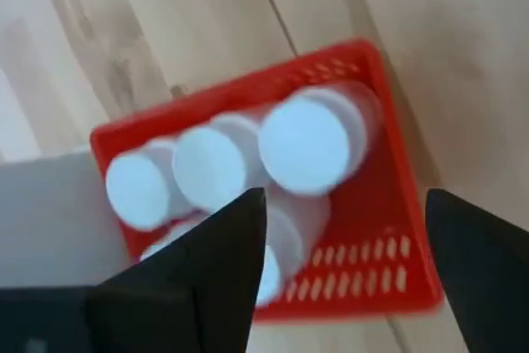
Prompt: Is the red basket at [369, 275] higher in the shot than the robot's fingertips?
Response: No.

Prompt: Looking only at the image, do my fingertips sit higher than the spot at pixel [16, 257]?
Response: Yes.

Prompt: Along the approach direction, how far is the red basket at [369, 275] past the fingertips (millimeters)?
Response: 60 mm.

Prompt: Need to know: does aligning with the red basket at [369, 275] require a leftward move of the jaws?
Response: No.

